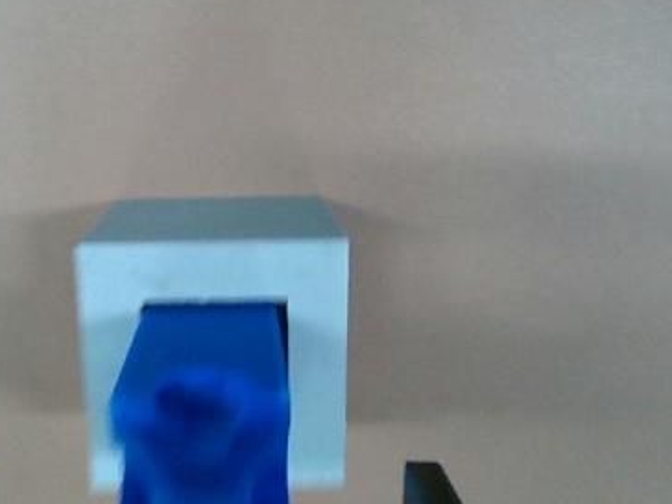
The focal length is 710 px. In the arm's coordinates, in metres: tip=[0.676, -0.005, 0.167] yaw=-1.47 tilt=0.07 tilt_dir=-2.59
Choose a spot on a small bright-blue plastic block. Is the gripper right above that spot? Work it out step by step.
Small bright-blue plastic block: at (200, 397)
Going straight down, the gripper lands at: (211, 397)
Error right in the image ≈ -0.003 m
Error up in the image ≈ 0.000 m
Image right, in the arm's axes = (cos(yaw), sin(yaw)) = (cos(-1.47), sin(-1.47)) = (0.101, -0.995)
Image up, in the arm's axes = (-sin(yaw), cos(yaw)) = (0.995, 0.101)
Move = error right * image right + error up * image up = -0.003 * (0.101, -0.995) + 0.000 * (0.995, 0.101) = (0.000, 0.003) m
Target = tip + move = (0.676, -0.005) + (0.000, 0.003) = (0.676, -0.002) m
Distance to move = sqrt(0.000^2 + 0.003^2) = 0.003 m
Lined up (within 0.02 m)? 0.003 < 0.02, so yes
